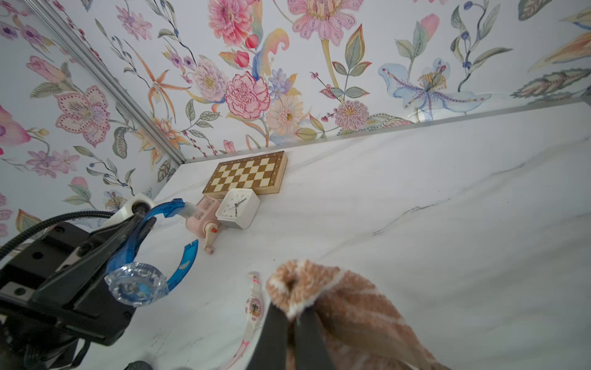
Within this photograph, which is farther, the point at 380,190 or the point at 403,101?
the point at 403,101

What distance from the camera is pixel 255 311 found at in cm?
34.8

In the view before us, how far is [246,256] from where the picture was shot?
17.23 inches

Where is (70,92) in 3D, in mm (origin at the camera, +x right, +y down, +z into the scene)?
(-659, -237, 621)

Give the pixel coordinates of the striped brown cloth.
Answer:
(349, 304)

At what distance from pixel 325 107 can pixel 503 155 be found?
0.379 m

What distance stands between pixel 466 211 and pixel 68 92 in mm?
1030

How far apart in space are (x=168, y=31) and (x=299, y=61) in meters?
0.358

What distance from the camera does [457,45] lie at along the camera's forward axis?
0.416m

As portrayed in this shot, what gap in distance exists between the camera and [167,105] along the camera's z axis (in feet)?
2.405

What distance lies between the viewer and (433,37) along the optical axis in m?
0.418

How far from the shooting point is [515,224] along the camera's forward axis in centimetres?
29.7

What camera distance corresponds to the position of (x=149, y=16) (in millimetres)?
527

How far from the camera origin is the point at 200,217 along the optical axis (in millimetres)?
495

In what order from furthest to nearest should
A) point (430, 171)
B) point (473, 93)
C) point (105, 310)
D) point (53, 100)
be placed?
point (53, 100) > point (473, 93) > point (430, 171) > point (105, 310)

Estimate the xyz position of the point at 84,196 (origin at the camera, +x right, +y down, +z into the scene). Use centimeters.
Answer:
(-63.2, 5.6, 63.9)

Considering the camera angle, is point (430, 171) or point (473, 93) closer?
point (430, 171)

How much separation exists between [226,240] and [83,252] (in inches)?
12.49

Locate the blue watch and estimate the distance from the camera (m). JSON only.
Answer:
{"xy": [138, 283], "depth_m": 0.159}
